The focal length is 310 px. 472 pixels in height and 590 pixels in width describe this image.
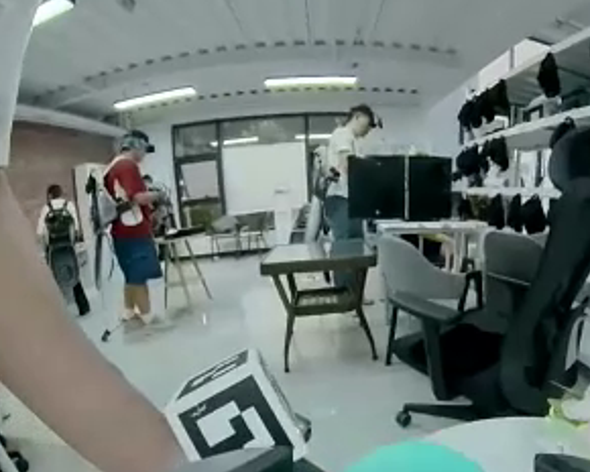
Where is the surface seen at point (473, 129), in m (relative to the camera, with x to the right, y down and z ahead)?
(1.472, -1.016, 2.412)

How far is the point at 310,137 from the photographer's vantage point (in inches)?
247.30

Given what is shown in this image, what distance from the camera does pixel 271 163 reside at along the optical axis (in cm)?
640.2

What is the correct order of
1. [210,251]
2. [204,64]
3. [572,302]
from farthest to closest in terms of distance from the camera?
[210,251], [204,64], [572,302]

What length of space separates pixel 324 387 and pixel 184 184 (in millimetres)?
5821

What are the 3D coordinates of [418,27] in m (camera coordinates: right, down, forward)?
(1.248, -2.575, 3.313)

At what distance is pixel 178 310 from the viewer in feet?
11.092

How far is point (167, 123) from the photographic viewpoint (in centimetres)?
647.1

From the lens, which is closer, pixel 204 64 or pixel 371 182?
pixel 371 182

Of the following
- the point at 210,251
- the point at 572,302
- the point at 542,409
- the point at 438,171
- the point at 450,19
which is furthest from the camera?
the point at 210,251

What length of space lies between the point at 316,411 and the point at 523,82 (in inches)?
98.20

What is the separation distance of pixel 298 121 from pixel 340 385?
18.502ft

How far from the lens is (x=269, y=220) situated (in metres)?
6.462

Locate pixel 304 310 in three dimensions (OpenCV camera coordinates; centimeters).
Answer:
(4.2, 43.1, 182.1)

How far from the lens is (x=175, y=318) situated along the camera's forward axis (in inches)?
123.38

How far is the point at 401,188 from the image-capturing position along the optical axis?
2230mm

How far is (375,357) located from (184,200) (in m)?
5.725

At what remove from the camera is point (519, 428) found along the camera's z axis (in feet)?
0.918

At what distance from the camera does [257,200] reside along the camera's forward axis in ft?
21.232

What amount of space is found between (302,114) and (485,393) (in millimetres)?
6292

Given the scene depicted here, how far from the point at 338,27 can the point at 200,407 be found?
429.7cm

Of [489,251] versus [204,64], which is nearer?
[489,251]
